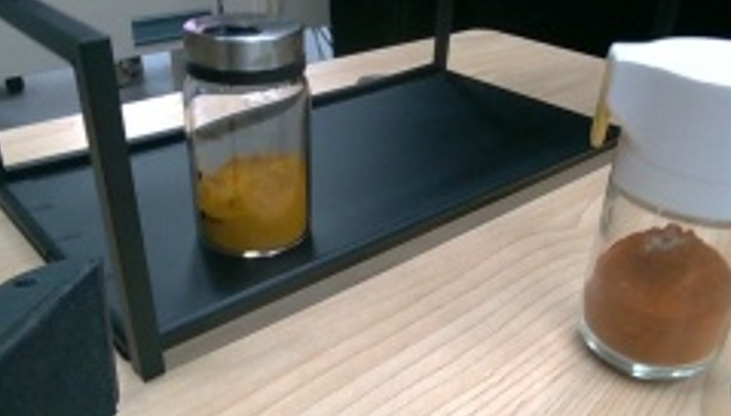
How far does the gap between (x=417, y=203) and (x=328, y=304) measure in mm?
105

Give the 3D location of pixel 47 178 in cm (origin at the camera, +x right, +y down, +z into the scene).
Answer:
(-20.3, -1.8, 41.8)

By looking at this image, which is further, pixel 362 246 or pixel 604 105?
pixel 362 246

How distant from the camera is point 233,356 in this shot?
0.294m

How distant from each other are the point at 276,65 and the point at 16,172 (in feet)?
0.685

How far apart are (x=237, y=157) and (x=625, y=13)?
107.0 cm

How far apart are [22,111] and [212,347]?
7.011 feet

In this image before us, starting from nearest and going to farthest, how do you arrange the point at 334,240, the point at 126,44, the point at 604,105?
the point at 604,105
the point at 334,240
the point at 126,44

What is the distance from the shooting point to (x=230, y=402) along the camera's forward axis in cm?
26.8

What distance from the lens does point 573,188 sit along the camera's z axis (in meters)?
0.473

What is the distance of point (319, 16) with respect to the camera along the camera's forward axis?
2003 mm

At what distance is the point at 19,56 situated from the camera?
58.30 inches

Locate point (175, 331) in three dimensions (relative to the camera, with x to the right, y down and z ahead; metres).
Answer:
(-0.083, 0.055, 0.287)

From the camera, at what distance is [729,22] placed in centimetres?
102.9

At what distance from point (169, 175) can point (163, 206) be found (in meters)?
0.044

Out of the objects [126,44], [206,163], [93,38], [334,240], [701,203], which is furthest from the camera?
[126,44]

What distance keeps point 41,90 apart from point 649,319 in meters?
2.417

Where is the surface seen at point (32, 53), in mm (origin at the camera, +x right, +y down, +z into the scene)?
(-758, -351, 1497)

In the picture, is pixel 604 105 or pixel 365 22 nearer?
pixel 604 105

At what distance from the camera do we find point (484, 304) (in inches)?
13.43

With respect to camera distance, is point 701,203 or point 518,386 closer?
point 701,203

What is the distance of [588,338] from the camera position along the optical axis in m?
0.305

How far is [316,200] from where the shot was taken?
412 mm
